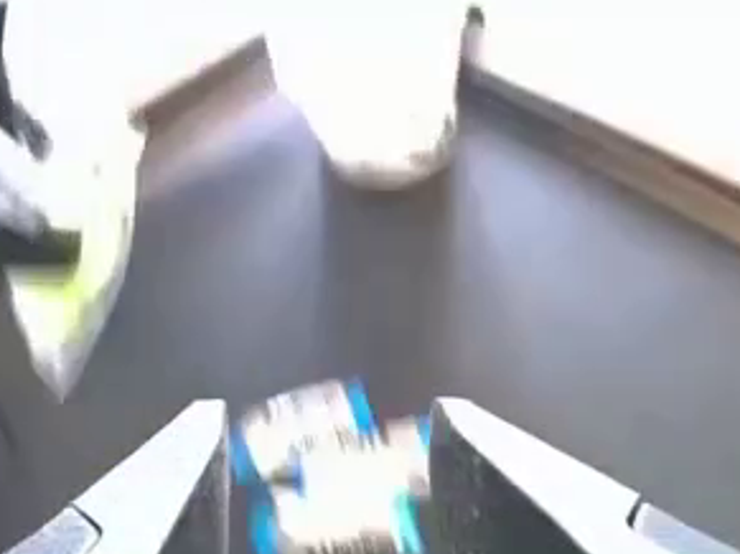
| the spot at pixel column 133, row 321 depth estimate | 590 millimetres |
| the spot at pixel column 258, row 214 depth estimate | 642 millimetres |
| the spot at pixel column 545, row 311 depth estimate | 544 millimetres |
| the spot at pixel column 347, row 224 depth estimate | 619 millimetres |
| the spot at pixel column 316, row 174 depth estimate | 662 millimetres |
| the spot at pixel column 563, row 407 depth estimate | 498 millimetres |
